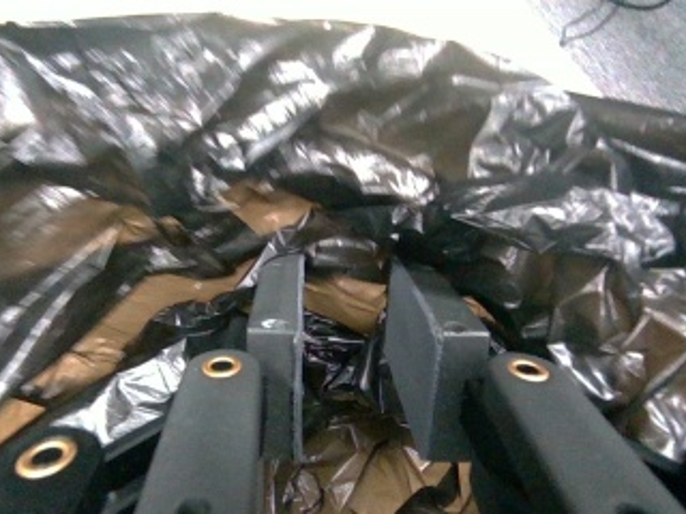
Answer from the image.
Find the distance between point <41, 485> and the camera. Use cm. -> 4.7 centimetres
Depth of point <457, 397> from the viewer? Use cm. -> 7.6 centimetres
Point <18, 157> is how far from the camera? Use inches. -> 2.6 inches
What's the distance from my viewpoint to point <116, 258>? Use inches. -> 3.4 inches
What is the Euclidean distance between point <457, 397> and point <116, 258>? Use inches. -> 2.6 inches
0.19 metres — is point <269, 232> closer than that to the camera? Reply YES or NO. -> YES
